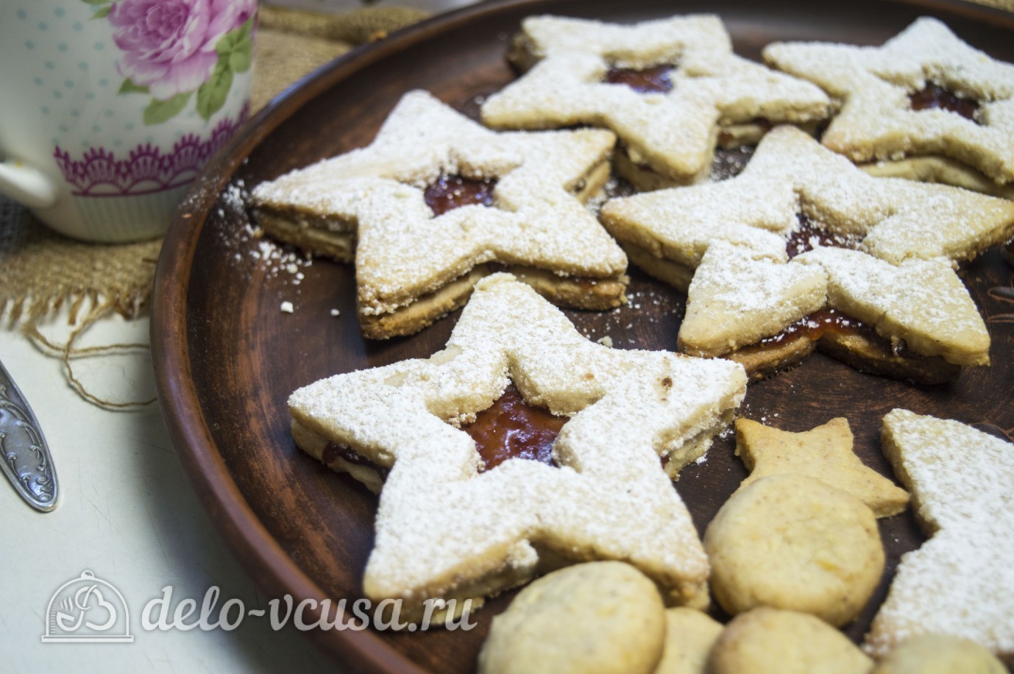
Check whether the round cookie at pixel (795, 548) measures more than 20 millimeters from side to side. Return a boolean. true
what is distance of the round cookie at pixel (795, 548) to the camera around 234 millimeters
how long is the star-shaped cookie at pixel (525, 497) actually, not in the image around 78 millimeters
